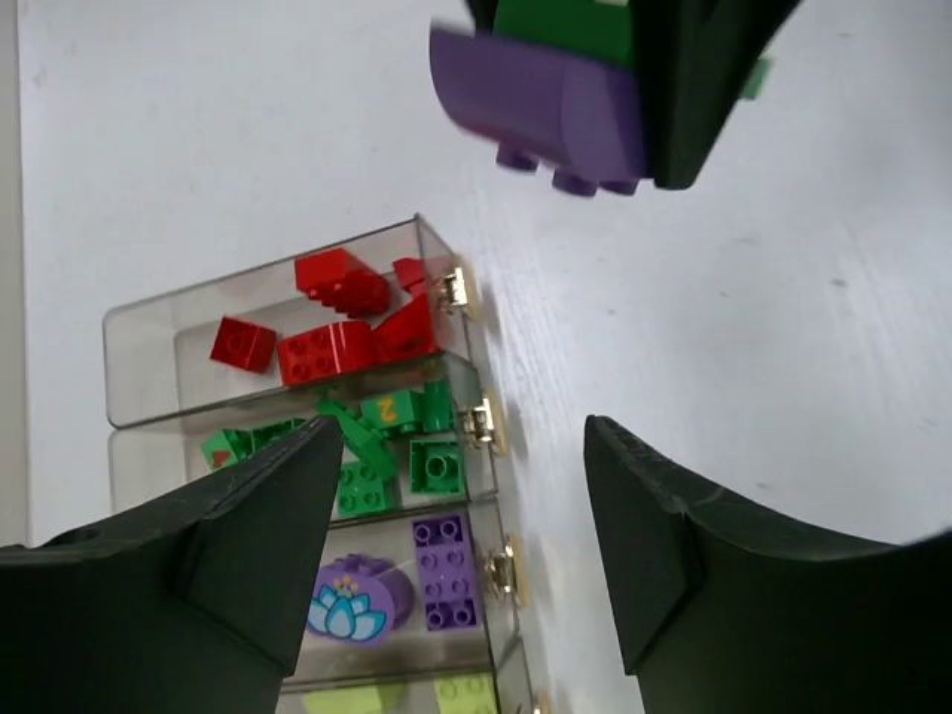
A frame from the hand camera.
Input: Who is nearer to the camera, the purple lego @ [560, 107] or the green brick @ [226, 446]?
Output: The purple lego
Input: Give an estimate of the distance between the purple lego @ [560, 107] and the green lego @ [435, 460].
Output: About 10.7 inches
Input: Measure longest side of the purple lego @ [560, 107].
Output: About 1.6 inches
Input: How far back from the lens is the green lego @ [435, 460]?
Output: About 13.6 inches
